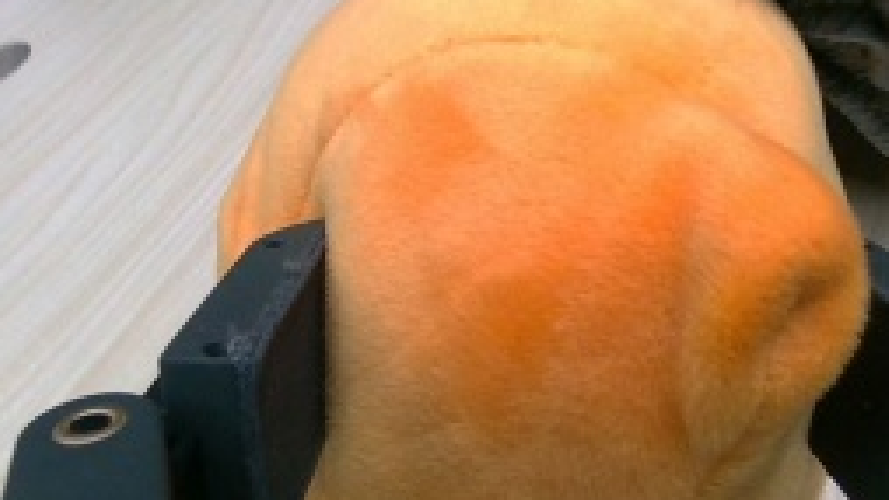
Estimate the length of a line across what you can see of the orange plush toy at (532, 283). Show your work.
True size ≈ 5.5 cm
Edge pixels: (330, 283), (869, 283)
Apparent size = 869 - 330 = 539 px
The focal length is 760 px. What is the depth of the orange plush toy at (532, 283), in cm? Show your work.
Depth = focal length · true size / apparent size = 760 · 5.5 / 539 = 7.8 cm
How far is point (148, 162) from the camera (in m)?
0.299
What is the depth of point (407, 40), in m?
0.092
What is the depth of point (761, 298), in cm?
6.9
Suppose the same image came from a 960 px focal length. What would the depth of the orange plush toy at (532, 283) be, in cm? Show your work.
Depth = focal length · true size / apparent size = 960 · 5.5 / 539 = 9.8 cm
